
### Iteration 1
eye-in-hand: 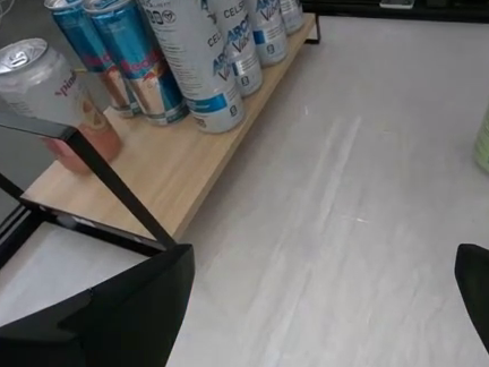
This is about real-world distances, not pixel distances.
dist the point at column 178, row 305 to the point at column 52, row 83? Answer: Straight-line distance, the point at column 178, row 305 to the point at column 52, row 83: 30.5 cm.
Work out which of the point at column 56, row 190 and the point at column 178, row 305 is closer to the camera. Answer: Comparing the point at column 56, row 190 with the point at column 178, row 305, the nearer to the camera is the point at column 178, row 305.
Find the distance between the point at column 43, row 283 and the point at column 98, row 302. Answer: The real-world distance between the point at column 43, row 283 and the point at column 98, row 302 is approximately 36.7 cm.

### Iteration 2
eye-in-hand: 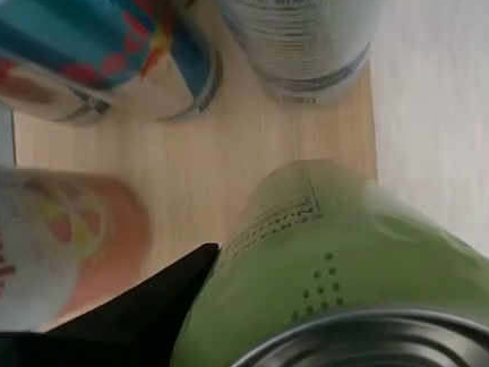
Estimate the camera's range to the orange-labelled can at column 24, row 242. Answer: The scene depth at the orange-labelled can at column 24, row 242 is 11.7 cm.
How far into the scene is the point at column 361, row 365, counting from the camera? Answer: As far as I can tell, the point at column 361, row 365 is 5.6 cm from the camera.

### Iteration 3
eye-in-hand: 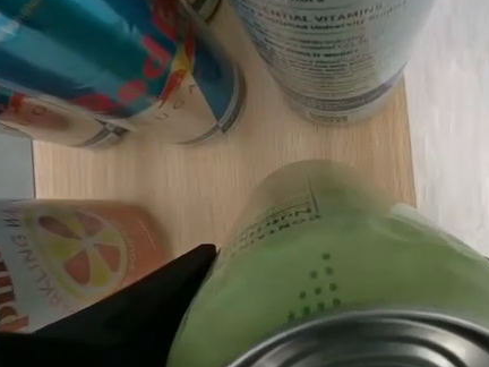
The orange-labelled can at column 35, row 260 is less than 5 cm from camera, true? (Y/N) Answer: N

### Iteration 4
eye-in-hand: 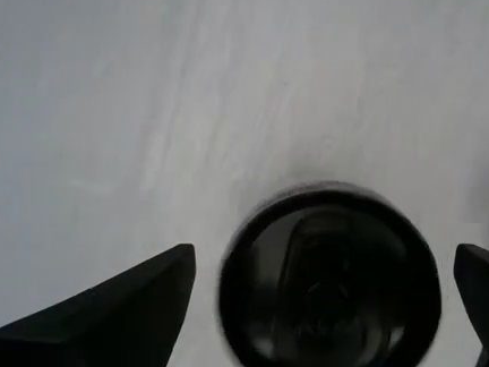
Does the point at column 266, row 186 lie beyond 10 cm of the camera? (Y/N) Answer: Y
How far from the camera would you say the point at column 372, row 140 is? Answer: The z-distance from the camera to the point at column 372, row 140 is 23.1 cm.
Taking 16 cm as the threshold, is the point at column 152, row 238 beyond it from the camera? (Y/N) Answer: Y
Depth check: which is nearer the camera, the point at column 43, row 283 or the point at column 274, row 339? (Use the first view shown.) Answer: Of the point at column 274, row 339 and the point at column 43, row 283, the one nearer the lens is the point at column 274, row 339.
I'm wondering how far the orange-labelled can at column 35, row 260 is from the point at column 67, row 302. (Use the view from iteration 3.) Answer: The direct distance between the point at column 67, row 302 and the orange-labelled can at column 35, row 260 works out to 1.6 cm.

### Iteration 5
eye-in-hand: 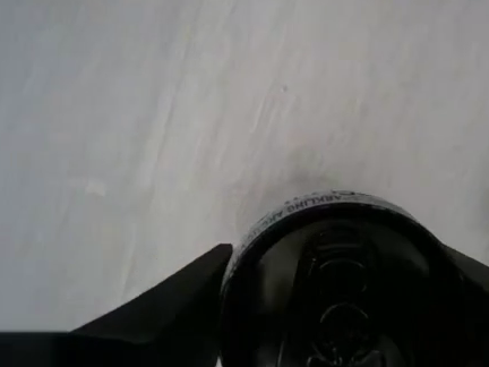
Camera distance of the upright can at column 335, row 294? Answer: The camera is separated from the upright can at column 335, row 294 by 7.8 cm.
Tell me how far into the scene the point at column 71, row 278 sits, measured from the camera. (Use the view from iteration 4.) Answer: The distance from the camera to the point at column 71, row 278 comes out to 26.4 cm.

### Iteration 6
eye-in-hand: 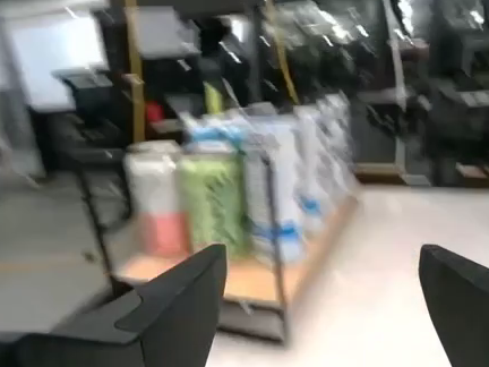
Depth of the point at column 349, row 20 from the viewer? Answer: The distance from the camera to the point at column 349, row 20 is 313.7 cm.
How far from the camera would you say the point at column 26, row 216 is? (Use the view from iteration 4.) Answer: The distance from the camera to the point at column 26, row 216 comes out to 26.5 cm.
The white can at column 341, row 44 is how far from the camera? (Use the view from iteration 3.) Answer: The white can at column 341, row 44 is at a depth of 7.9 cm.
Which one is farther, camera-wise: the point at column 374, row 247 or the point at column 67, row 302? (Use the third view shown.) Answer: As for the point at column 374, row 247 and the point at column 67, row 302, the farther away is the point at column 67, row 302.
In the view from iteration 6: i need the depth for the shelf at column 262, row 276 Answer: The scene depth at the shelf at column 262, row 276 is 36.1 cm.
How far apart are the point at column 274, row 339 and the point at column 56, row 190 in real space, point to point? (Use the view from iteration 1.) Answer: distance from the point at column 274, row 339 to the point at column 56, row 190 is roughly 27.0 cm
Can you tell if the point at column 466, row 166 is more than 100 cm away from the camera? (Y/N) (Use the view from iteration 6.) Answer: N
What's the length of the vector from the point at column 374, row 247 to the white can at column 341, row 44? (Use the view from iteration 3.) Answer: A straight line from the point at column 374, row 247 to the white can at column 341, row 44 would be 4.6 cm long.
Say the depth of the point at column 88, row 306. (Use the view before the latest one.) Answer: From the lens, the point at column 88, row 306 is about 24.9 cm away.
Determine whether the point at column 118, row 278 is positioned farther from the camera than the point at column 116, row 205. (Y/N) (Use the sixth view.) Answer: N
